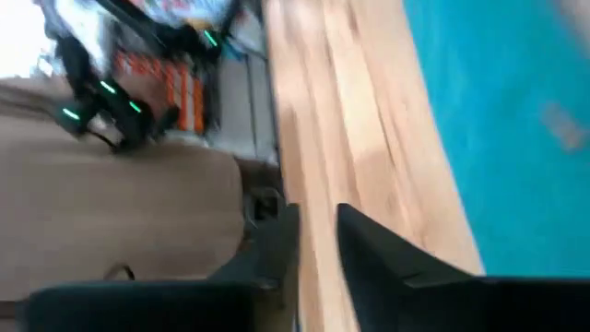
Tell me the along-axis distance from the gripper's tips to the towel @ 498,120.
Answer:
0.079 m.
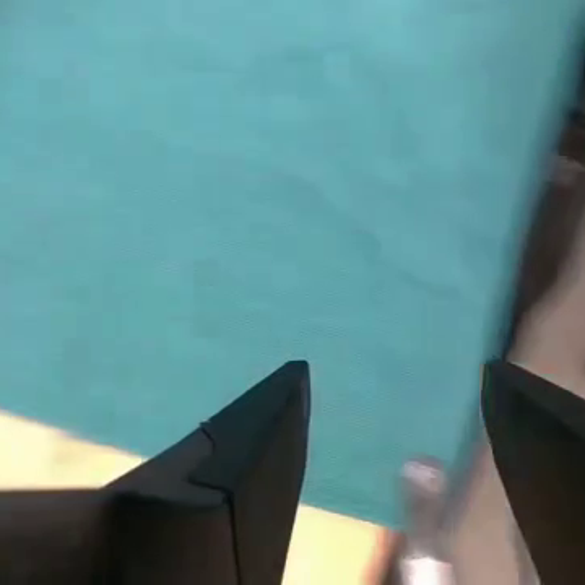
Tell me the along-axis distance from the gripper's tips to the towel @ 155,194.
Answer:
0.112 m.
